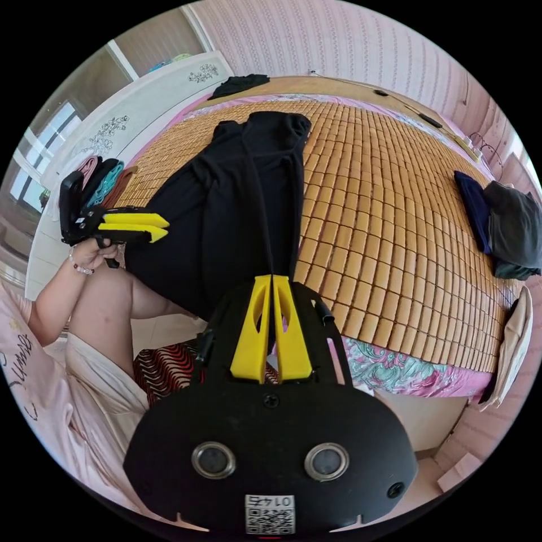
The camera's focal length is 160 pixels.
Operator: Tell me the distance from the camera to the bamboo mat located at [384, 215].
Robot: 9.4 inches or so.
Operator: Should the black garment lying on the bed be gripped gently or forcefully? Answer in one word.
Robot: Gently
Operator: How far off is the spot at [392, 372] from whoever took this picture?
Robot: Estimated at 7.2 inches.
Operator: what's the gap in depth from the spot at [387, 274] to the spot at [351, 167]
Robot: The gap is 2.7 inches.
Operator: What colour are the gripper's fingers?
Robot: The gripper's fingers are yellow.
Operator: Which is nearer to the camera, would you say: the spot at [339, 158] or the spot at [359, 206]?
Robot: The spot at [359, 206] is closer.
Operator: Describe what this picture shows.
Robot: A person sits beside a bed covered with a tiled mat, using a hand-held gripper near a black garment, with other folded clothes around the bed.
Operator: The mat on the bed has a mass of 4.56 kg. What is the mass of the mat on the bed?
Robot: The mat on the bed has a mass of 4.56 kg.
